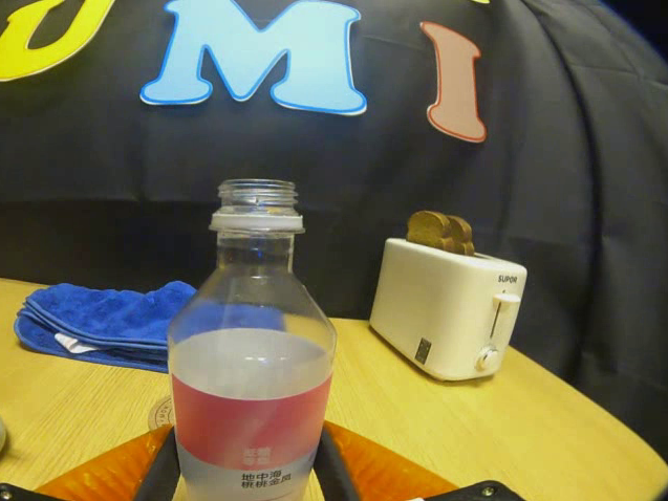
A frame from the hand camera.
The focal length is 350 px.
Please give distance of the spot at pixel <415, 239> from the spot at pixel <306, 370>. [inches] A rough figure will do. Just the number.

16

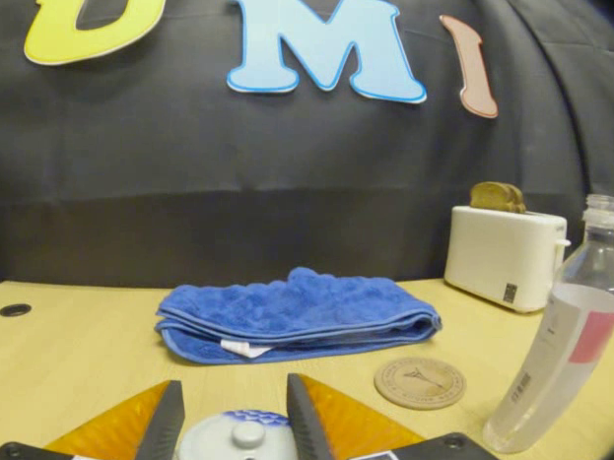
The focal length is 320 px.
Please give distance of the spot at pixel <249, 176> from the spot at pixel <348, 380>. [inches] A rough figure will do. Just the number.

14

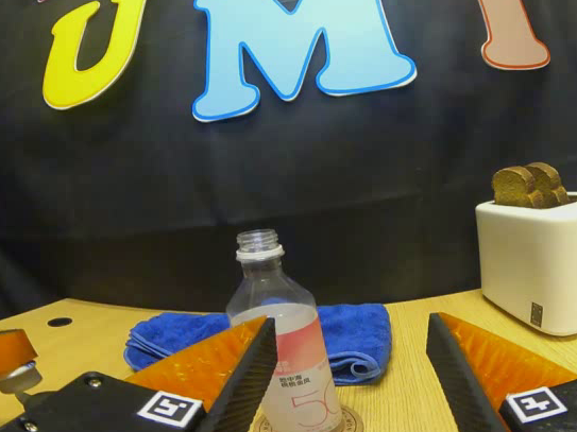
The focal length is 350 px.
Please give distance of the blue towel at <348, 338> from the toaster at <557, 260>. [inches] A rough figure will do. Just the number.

9

